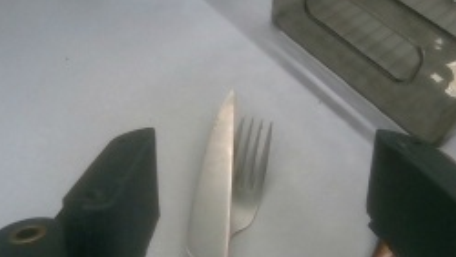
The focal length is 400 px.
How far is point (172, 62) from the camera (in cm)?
28.1
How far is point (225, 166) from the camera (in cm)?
21.4
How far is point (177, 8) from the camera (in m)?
0.312
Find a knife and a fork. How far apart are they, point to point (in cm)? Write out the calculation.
Knife: pixel (210, 212), depth ≈ 20.2 cm
Fork: pixel (250, 141), depth ≈ 24.4 cm
Offset in the image plane ≈ 4.2 cm
Depth offset = 24.4 - 20.2 = 4.2 cm
Total distance = sqrt(offset in the image plane^2 + depth offset^2) = sqrt(4.2^2 + 4.2^2) = 5.9 cm
